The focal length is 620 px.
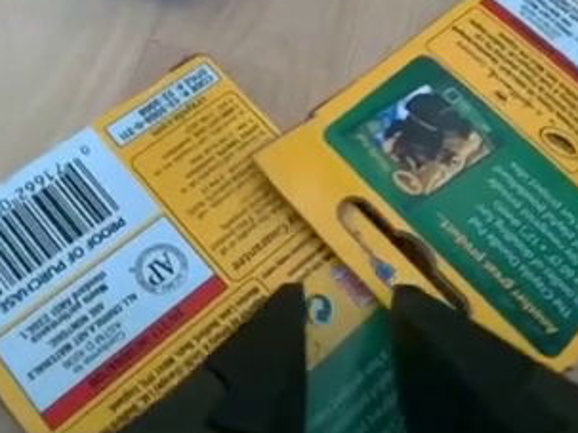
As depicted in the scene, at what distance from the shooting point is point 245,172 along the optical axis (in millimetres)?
121

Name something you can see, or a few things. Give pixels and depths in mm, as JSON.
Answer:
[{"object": "yellow card pack", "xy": [351, 411], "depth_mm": 104}]

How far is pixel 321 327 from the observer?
0.11 meters

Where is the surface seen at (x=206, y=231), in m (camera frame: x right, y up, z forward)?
(-0.015, -0.003, 0.116)

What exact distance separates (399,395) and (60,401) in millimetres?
57

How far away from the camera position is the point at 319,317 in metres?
0.11

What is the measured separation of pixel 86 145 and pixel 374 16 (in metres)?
0.08

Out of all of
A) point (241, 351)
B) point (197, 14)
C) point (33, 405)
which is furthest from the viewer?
point (197, 14)

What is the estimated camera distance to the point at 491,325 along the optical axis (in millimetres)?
110

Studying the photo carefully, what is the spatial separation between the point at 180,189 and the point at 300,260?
0.03 m

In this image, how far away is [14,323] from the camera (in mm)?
110

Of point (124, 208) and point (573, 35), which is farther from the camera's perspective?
point (573, 35)

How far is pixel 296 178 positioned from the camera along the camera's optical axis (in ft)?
0.39

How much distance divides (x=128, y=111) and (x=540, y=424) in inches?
3.79

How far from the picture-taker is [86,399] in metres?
0.11

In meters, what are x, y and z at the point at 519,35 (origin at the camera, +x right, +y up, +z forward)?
(0.052, 0.041, 0.138)

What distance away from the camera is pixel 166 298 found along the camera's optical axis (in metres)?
0.11
